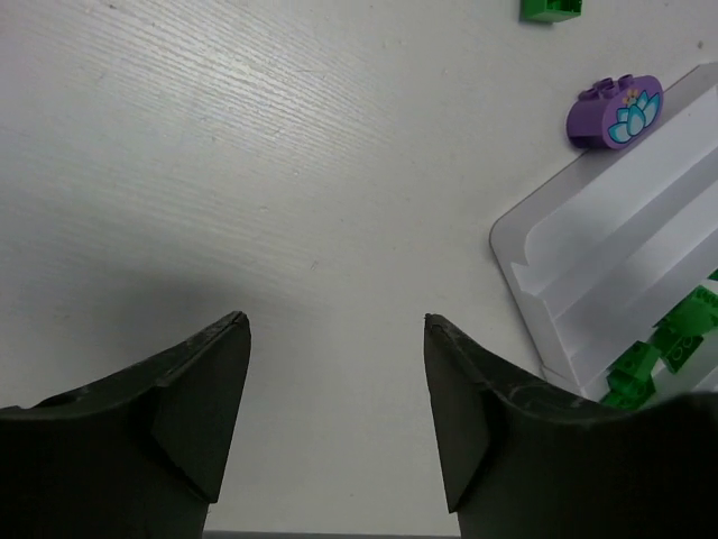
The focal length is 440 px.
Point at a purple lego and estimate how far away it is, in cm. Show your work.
Pixel: (617, 111)
Edge pixels: (570, 112), (660, 112)
Apparent span = 660 - 570 = 90 px
True span ≈ 6.5 cm
Distance from the camera = focal length · true span / apparent span = 440 · 6.5 / 90 = 31.8 cm
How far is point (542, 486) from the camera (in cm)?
5.9
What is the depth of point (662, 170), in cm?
38.3
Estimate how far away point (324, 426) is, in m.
0.32
